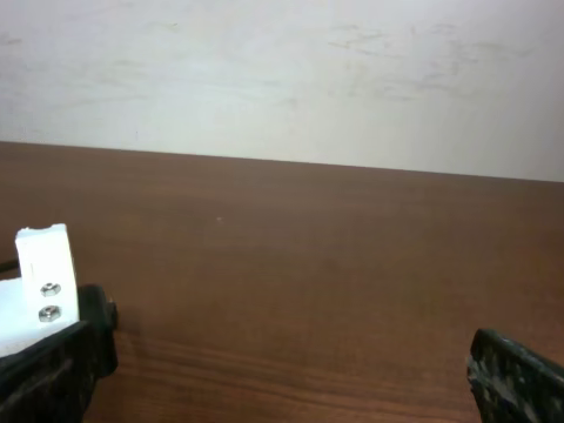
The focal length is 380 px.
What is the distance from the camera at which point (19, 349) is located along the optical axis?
0.454ft

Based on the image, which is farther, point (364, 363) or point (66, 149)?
point (66, 149)

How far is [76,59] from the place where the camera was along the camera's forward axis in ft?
1.972

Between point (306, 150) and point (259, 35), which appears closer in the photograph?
point (259, 35)

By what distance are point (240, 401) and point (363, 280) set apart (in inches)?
6.72

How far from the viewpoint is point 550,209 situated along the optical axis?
0.506 meters

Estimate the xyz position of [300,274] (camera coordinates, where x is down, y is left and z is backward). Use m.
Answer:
(0.063, -0.019, -0.385)

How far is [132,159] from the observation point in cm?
63.5

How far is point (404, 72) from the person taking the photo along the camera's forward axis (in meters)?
0.539

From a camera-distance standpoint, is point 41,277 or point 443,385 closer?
point 41,277

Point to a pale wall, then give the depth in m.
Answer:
[267, 72], 0.567 m

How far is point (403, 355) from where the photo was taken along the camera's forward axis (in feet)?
0.983

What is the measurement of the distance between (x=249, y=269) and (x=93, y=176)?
330 millimetres

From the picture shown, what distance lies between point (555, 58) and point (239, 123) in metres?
0.455

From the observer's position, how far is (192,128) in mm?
629

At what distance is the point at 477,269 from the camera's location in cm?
39.4

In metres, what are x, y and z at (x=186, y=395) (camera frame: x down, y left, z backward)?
(0.130, 0.067, -0.269)

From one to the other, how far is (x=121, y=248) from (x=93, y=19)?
1.232ft
